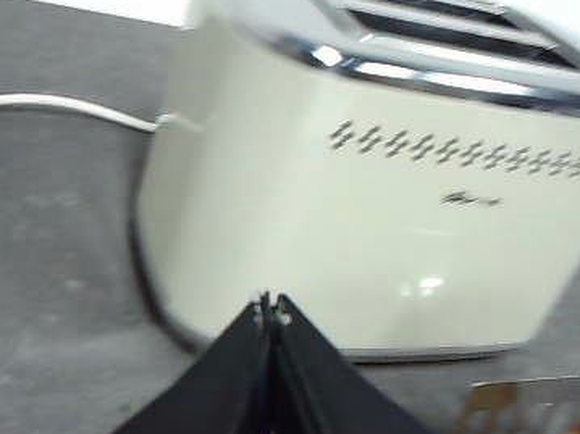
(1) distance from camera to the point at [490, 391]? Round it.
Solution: 0.36 meters
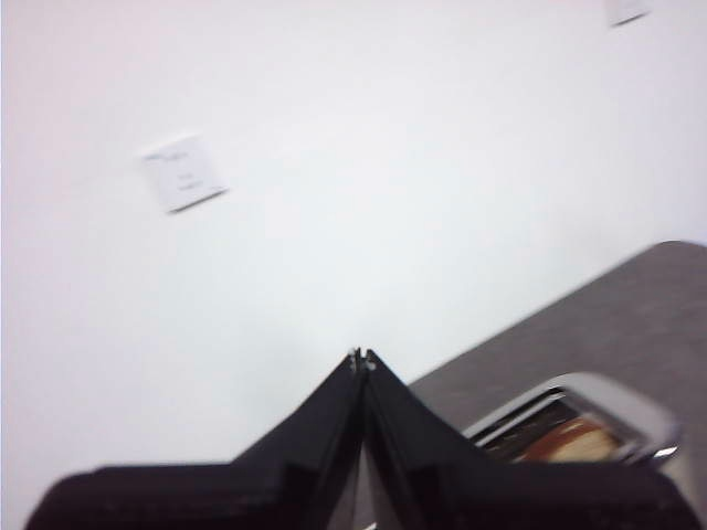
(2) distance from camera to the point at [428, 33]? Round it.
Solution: 0.80 meters
